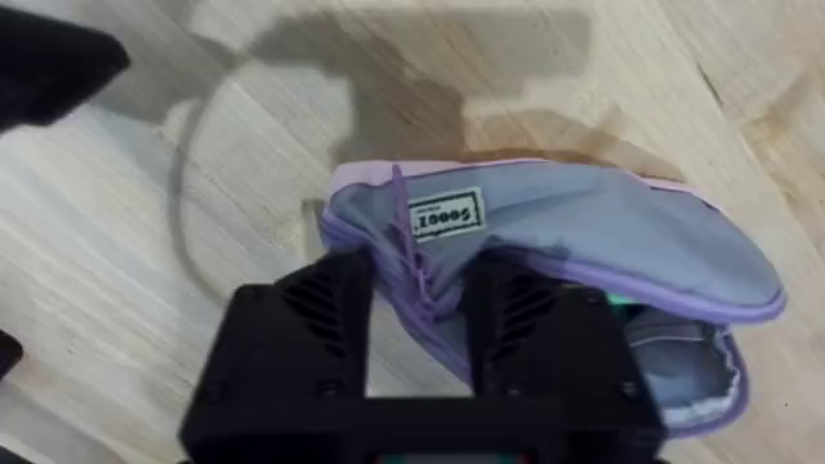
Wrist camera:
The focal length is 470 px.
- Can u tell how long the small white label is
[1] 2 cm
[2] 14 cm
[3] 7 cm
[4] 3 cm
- 4
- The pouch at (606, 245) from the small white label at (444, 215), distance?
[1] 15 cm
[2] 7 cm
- 2
